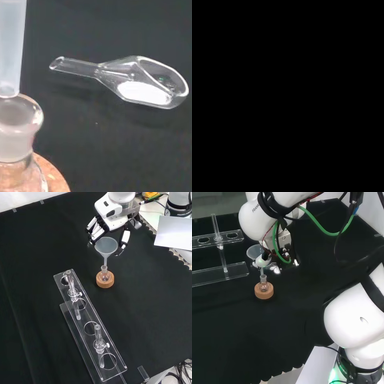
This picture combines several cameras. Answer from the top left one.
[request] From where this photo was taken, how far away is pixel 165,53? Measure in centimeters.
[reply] 42.5 centimeters
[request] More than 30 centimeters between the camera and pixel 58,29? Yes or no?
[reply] yes
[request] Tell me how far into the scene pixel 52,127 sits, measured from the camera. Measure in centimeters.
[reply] 32.5 centimeters
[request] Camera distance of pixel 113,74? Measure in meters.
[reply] 0.359 meters
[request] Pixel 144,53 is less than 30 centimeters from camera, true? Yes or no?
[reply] no
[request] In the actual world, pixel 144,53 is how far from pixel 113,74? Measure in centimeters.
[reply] 6.9 centimeters
